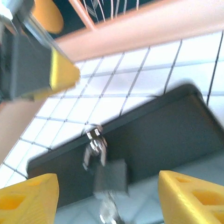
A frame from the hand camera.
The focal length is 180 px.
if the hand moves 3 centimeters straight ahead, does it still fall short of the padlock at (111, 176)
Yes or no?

Yes.

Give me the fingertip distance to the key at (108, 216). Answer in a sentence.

The separation between the fingertips and the key at (108, 216) measures 86 millimeters.

